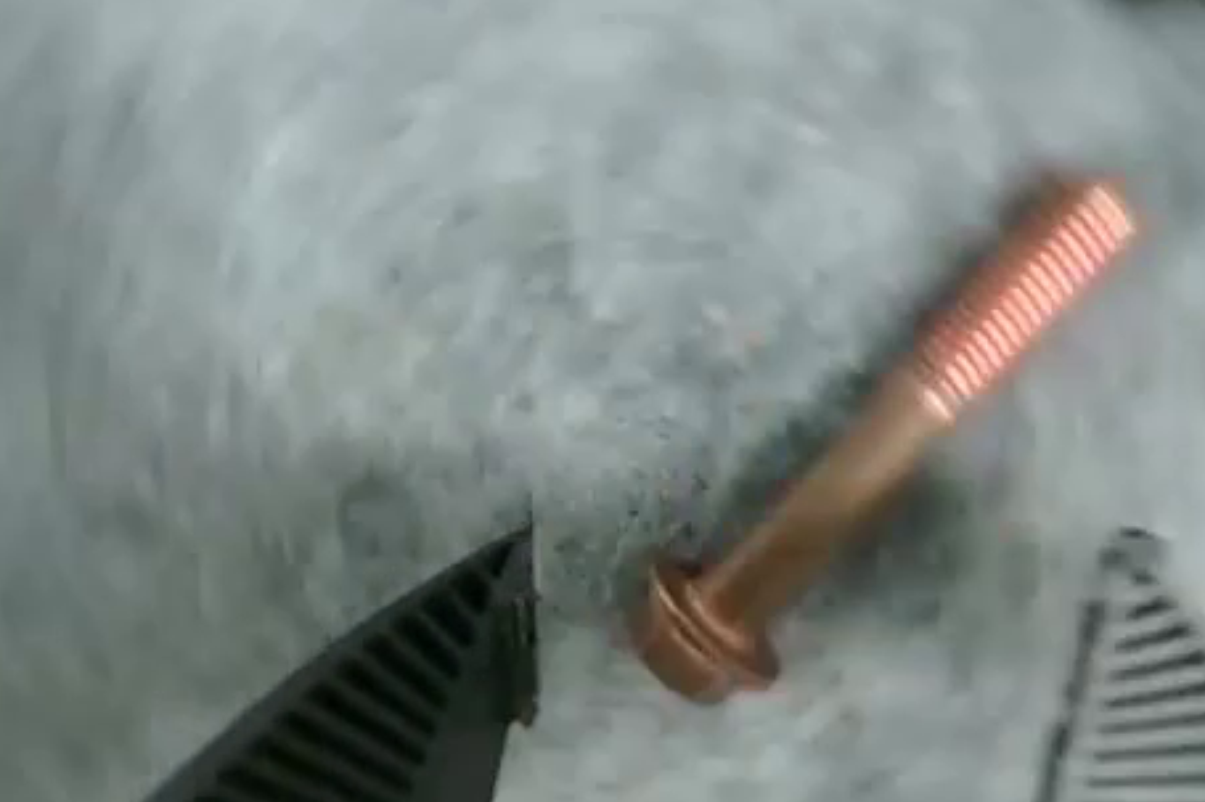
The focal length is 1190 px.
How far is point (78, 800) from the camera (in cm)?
18.9
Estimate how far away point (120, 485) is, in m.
0.176
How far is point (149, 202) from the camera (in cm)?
16.6
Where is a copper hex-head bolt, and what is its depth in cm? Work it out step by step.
Pixel: (700, 625)
Edges: (659, 677), (1129, 207)
Size in pixels = √((1129 − 659)² + (677 − 207)²) = 665 px
Real size ≈ 8.0 cm
Distance from the camera = focal length × real size / size in pixels = 1190 × 8.0 / 665 = 14.3 cm
